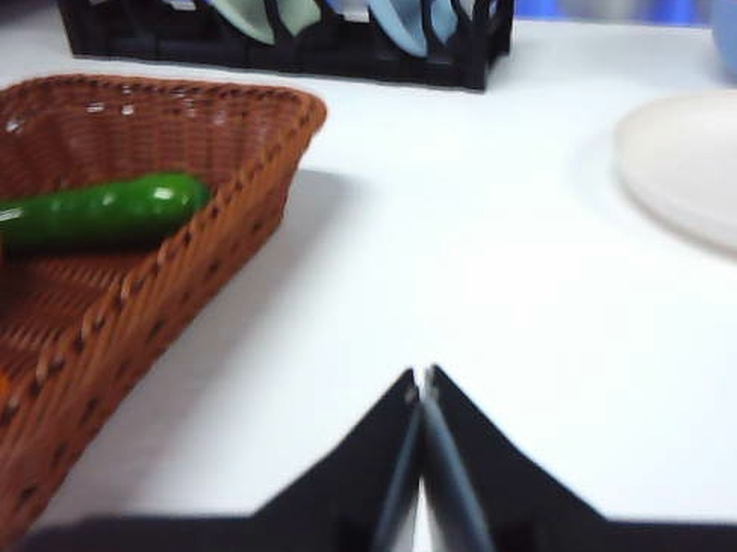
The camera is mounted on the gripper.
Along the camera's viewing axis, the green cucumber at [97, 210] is 13.3 inches out.
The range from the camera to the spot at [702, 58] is 23.7 inches.
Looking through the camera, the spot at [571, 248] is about 14.1 inches away.
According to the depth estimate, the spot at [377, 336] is 12.2 inches from the camera.
